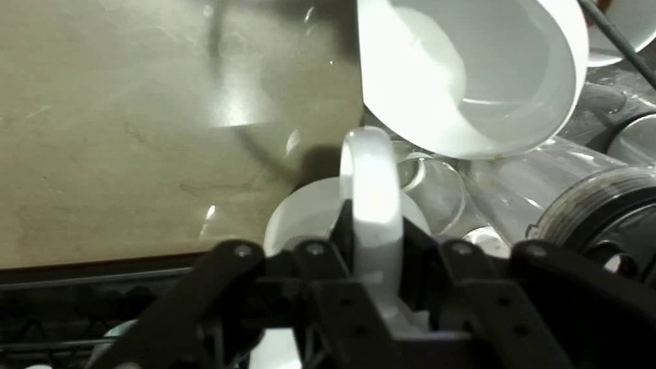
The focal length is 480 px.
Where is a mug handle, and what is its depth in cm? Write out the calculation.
Pixel: (368, 161)
Edges: (353, 225), (402, 217)
Size in the image = √((402 − 353)² + (225 − 217)²) = 50 px
Actual size ≈ 1.5 cm
Depth = focal length × actual size ÷ size in the image = 480 × 1.5 ÷ 50 = 14.4 cm
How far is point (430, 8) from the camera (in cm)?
31.6
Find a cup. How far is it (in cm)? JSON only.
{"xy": [473, 33], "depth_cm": 31.6}
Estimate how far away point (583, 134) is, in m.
0.433
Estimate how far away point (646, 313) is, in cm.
9.8
